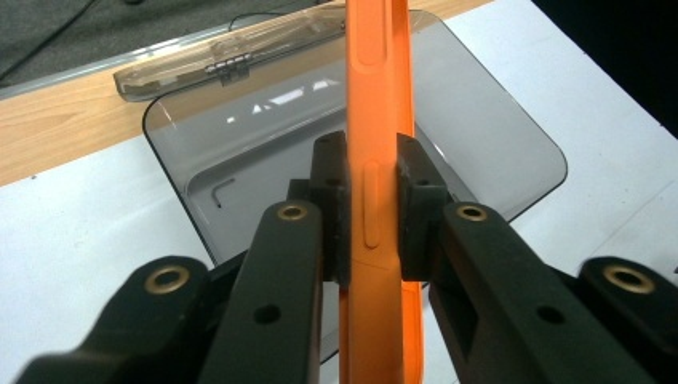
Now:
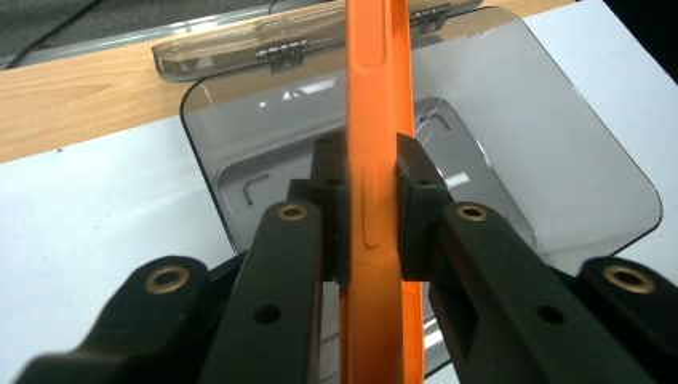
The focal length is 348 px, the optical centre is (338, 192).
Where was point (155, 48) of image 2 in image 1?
[117, 75]
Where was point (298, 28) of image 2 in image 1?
[250, 43]
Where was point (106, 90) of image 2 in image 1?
[73, 118]
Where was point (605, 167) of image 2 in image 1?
[523, 138]
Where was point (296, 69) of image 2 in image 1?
[244, 80]
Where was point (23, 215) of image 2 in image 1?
[4, 240]
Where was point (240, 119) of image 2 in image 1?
[203, 131]
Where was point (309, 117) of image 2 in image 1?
[266, 124]
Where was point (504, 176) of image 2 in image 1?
[449, 158]
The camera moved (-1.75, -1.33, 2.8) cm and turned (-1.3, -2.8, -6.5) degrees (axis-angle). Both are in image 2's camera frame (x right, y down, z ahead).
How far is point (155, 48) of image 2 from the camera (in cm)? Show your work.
Match in image 1: (117, 75)
Lens distortion: small
Without the rotation = (117, 75) rotated by (1.3, 2.8, 6.5) degrees = (153, 47)
Parallax in x = 153 − 155 = -2 px, too small to triangulate
Depth by eye ≈ 29.7 cm
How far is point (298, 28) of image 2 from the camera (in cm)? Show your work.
Match in image 1: (250, 43)
Lens distortion: small
Without the rotation = (250, 43) rotated by (1.3, 2.8, 6.5) degrees = (285, 27)
Parallax in x = 285 − 298 = -13 px
Pixels from centre = 285 − 338 = -53 px
Depth = (focal length × move right − pixels from centre × move ahead) / parallax = (348 × (-1.75) − (-53) × 2.8) / (-13) = (-609 − (-148.4)) / (-13) = -460.6 / (-13) = 35.4 cm
